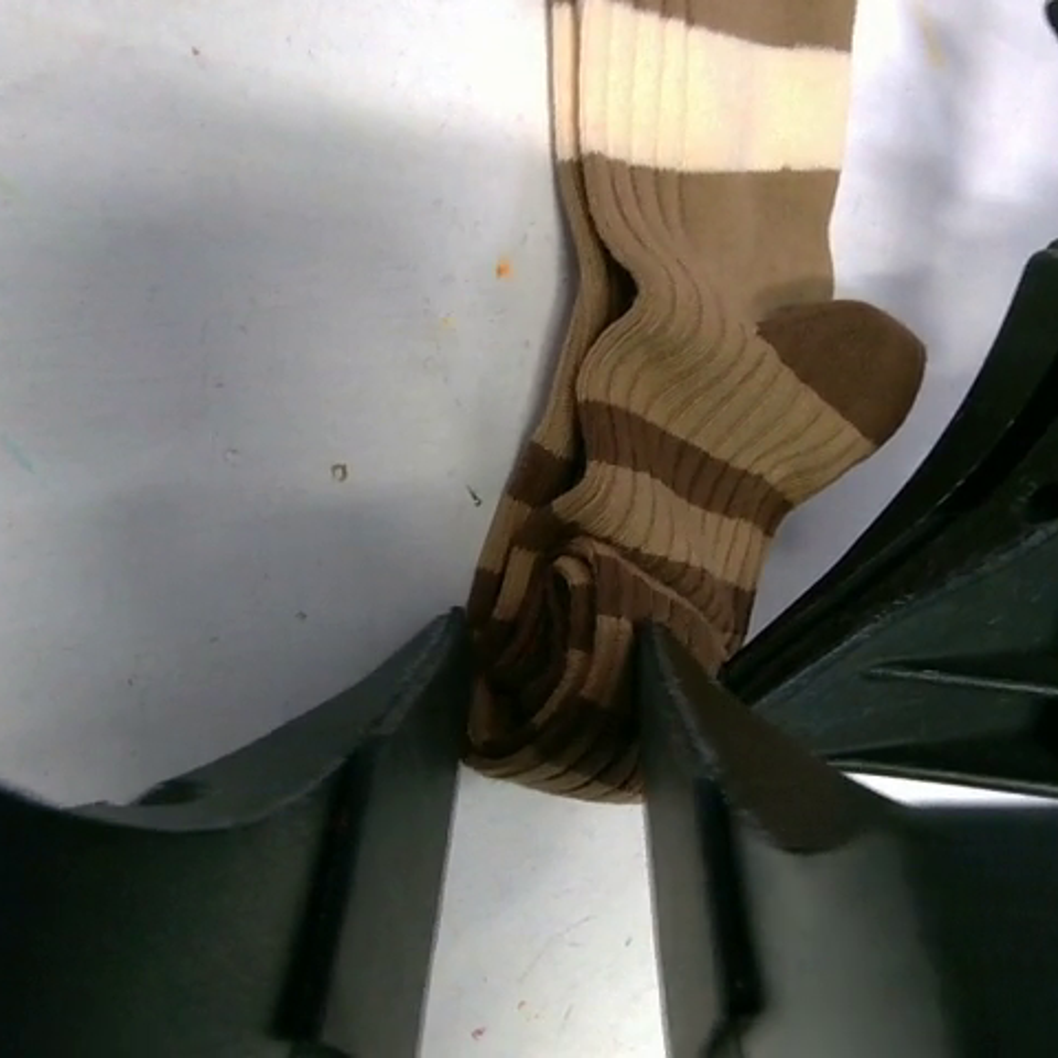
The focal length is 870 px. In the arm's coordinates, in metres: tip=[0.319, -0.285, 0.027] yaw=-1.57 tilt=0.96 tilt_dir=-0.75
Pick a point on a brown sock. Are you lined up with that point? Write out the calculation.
Brown sock: at (699, 331)
Going straight down, the gripper lands at: (551, 637)
Error right in the image ≈ 0.033 m
Error up in the image ≈ 0.051 m
Image right, in the arm's axes = (cos(yaw), sin(yaw)) = (cos(-1.57), sin(-1.57)) = (0.001, -1.000)
Image up, in the arm's axes = (-sin(yaw), cos(yaw)) = (1.000, 0.001)
Move = error right * image right + error up * image up = 0.033 * (0.001, -1.000) + 0.051 * (1.000, 0.001) = (0.051, -0.033) m
Goal = tip + move = (0.319, -0.285) + (0.051, -0.033) = (0.370, -0.318) m
Length of the move = sqrt(0.051^2 + (-0.033)^2) = 0.061 m
Lined up (within 0.02 m)? 0.061 >= 0.02, so no
